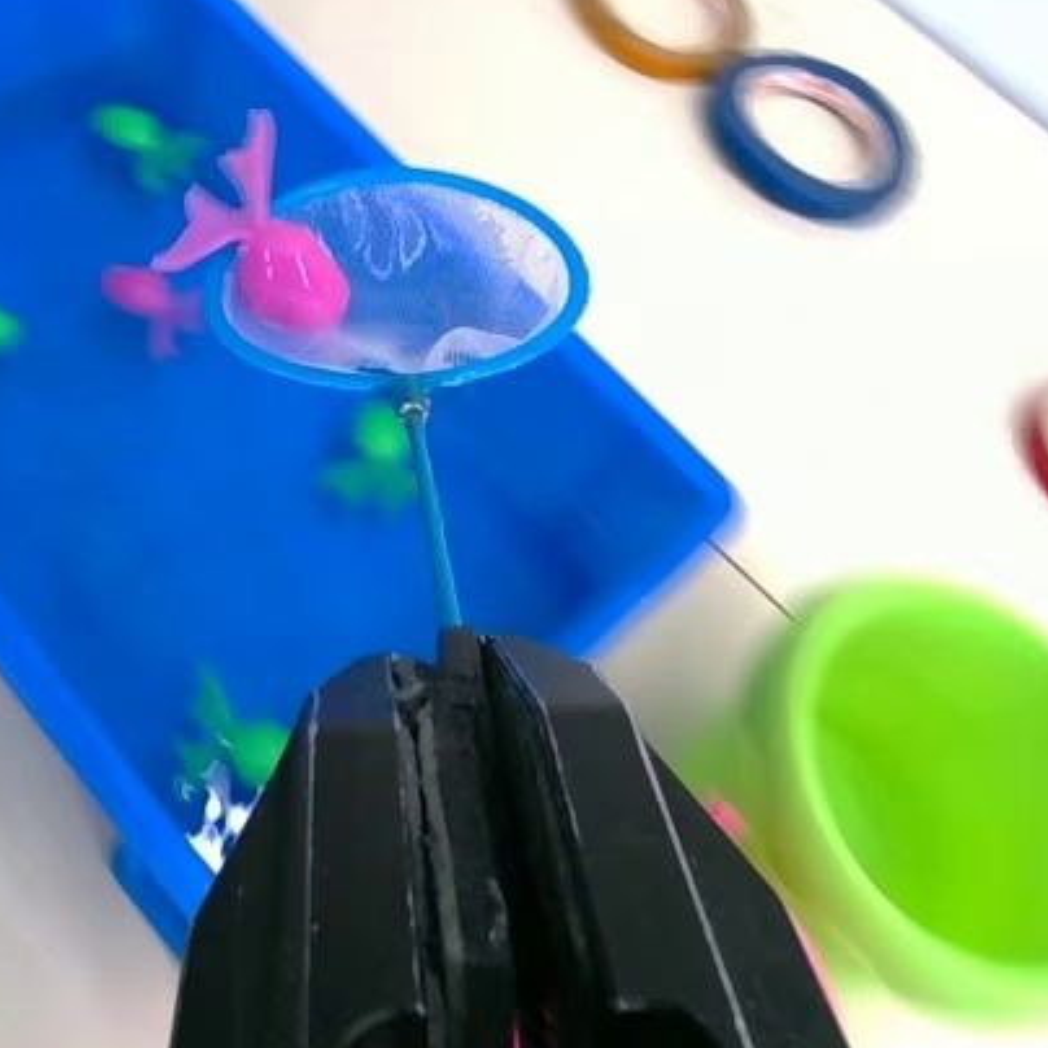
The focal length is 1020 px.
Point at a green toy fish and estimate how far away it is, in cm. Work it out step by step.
Position in the image: (164, 154)
Edge pixels: (94, 126), (192, 172)
Apparent span = √((192 - 94)² + (172 - 126)²) = 108 px
Actual span ≈ 3.9 cm
Depth = focal length × actual span / apparent span = 1020 × 3.9 / 108 = 36.8 cm
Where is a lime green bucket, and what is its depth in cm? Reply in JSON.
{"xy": [942, 789], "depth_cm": 30.1}
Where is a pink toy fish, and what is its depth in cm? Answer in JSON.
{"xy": [291, 284], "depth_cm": 20.6}
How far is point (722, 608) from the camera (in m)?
0.341
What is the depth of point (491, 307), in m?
0.201
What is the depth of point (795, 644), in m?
0.265
